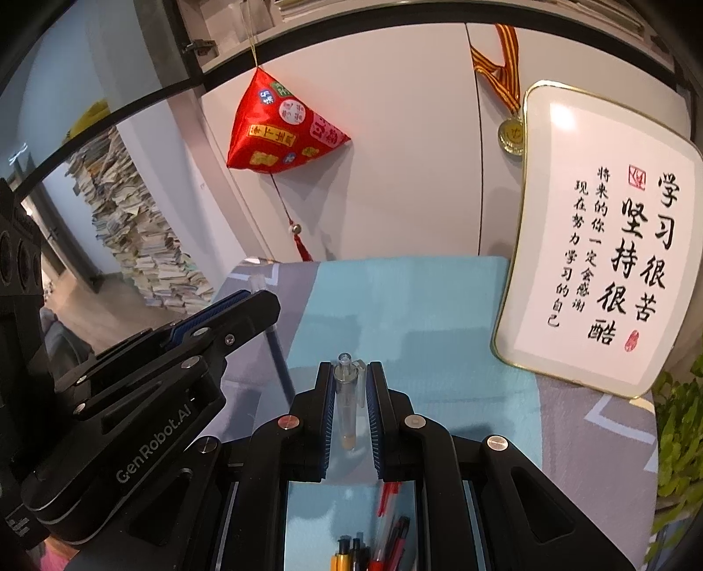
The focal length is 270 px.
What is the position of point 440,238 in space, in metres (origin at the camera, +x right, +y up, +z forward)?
(0.191, 0.130, 0.539)

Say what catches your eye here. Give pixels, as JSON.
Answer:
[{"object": "framed calligraphy sign", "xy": [602, 246]}]

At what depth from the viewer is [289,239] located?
650 millimetres

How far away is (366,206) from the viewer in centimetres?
52.8

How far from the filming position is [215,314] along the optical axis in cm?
11.2

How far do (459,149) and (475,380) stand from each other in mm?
376

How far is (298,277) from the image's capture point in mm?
369

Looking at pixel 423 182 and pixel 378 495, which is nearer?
pixel 378 495

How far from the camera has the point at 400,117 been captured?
368 mm

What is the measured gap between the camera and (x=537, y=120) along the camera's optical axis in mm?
127

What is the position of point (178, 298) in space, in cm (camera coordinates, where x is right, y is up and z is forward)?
(-85.3, 1.0, 116.2)

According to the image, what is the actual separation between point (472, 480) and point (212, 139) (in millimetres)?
659

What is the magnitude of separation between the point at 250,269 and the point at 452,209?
1.267ft

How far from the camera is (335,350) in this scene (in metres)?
0.275

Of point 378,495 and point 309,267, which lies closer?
point 378,495

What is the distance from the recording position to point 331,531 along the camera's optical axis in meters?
0.157

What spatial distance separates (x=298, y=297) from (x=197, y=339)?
0.253 meters

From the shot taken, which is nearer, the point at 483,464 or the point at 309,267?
the point at 483,464
